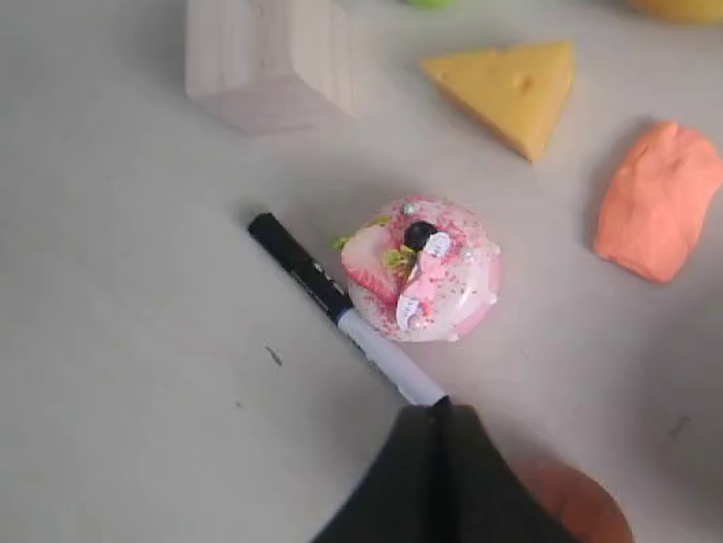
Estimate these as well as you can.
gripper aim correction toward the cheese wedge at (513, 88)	right 0.038 m; up 0.043 m
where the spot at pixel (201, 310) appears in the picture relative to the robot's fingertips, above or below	above
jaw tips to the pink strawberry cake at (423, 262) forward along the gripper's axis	0.169 m
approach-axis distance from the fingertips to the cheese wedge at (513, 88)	0.219 m
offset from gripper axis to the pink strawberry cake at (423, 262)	left 0.003 m; down 0.024 m
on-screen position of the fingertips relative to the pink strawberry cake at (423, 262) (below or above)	below
